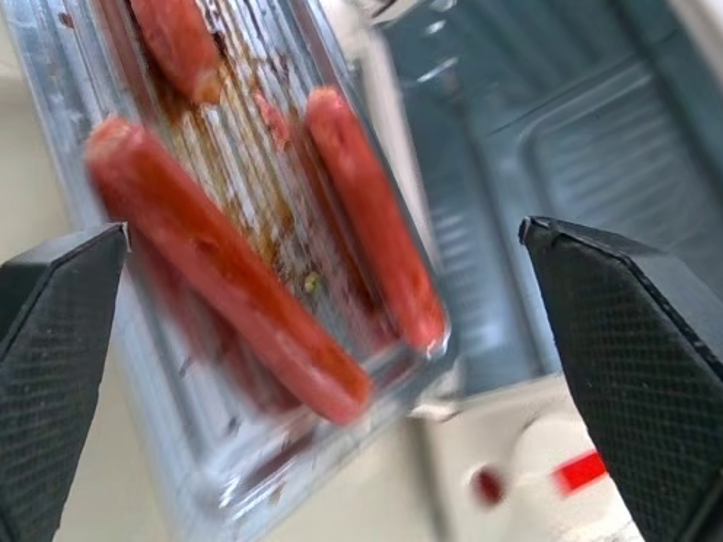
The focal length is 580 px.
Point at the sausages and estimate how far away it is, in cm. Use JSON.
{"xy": [217, 267], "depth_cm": 14.4}
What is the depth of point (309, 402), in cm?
15.7
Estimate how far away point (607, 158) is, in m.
0.407
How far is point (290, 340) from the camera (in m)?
0.151
